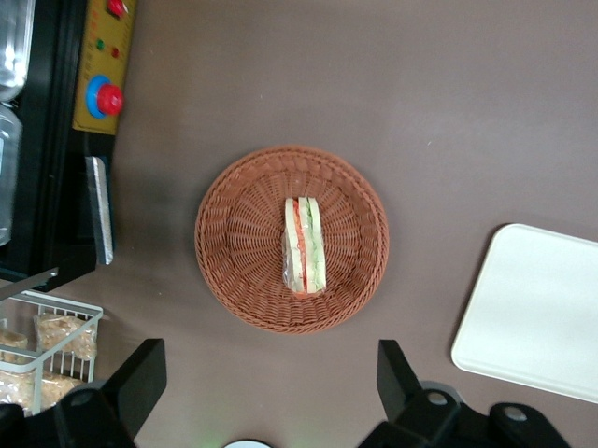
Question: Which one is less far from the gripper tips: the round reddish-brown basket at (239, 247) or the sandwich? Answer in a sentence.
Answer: It's the sandwich that's closer.

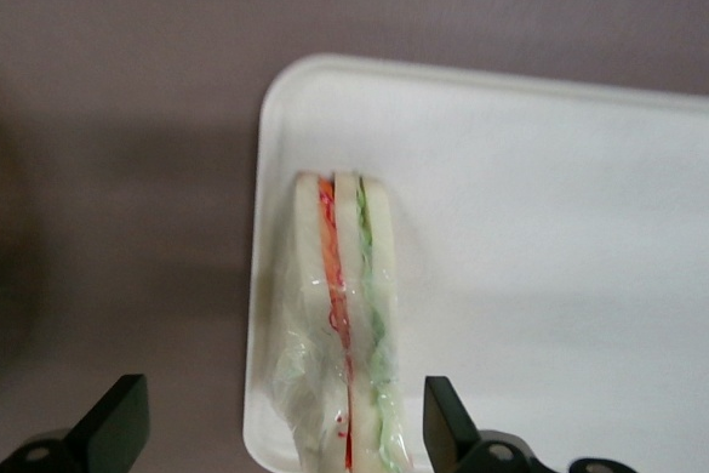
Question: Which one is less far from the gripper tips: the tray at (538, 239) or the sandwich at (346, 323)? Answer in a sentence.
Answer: It's the sandwich that's closer.

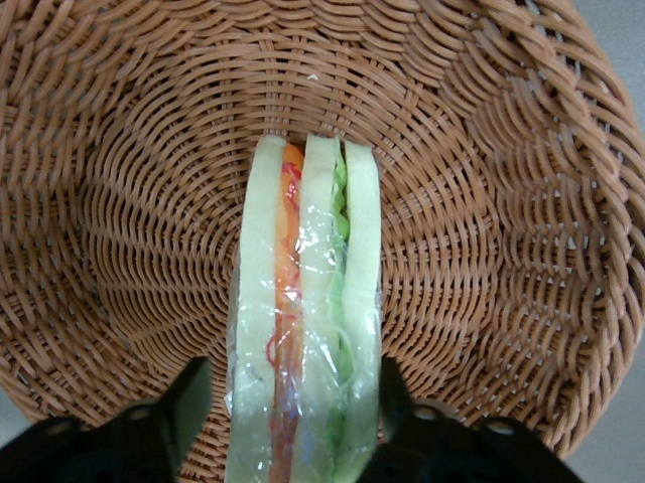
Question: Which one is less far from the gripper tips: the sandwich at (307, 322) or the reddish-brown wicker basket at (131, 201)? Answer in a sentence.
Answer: It's the sandwich that's closer.

